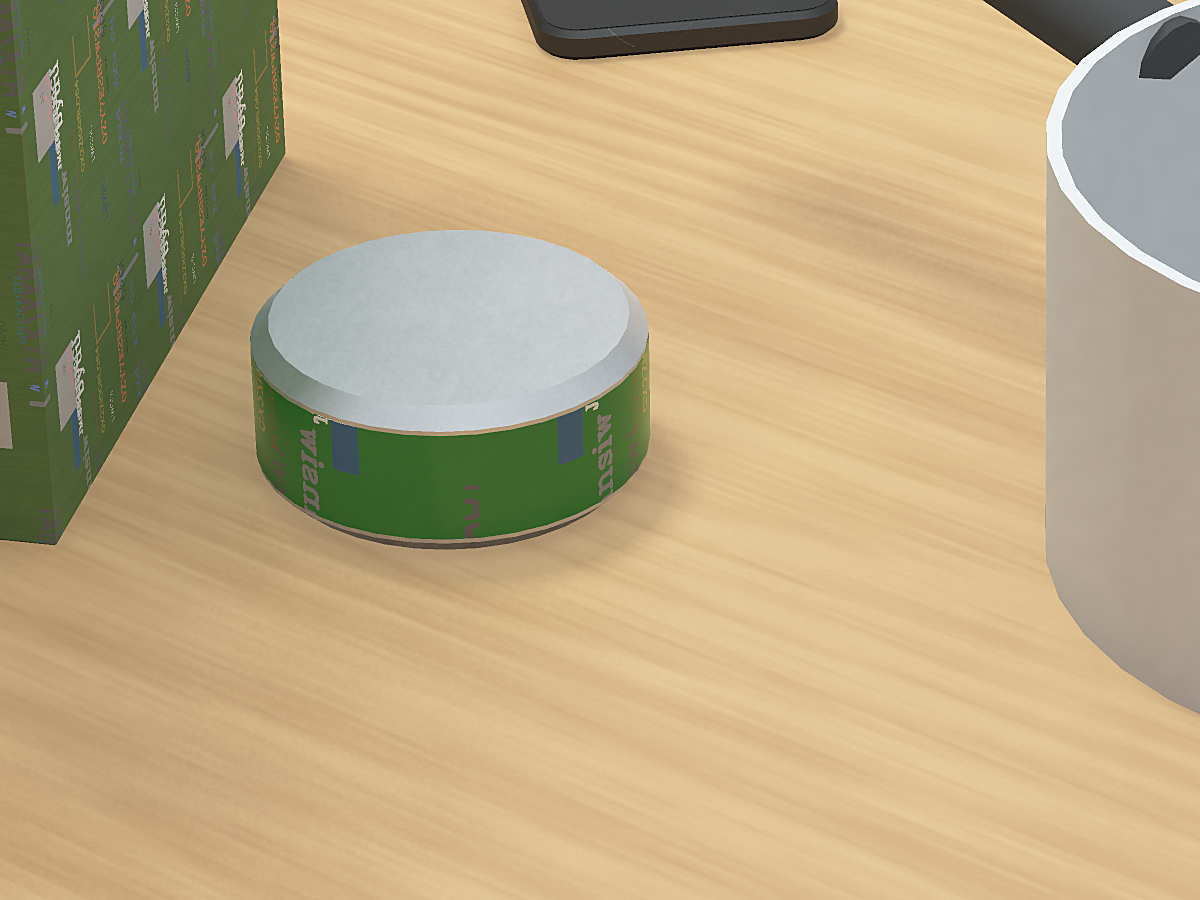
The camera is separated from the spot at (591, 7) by 124.1 cm.
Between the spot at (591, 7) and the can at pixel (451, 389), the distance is 24.2 cm.
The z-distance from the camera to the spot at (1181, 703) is 97.9 cm.
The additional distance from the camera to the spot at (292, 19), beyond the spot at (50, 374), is 23.5 cm.
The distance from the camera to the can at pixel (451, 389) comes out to 102.2 cm.
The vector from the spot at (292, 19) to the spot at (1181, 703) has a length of 37.5 cm.
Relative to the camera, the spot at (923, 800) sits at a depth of 95.2 cm.
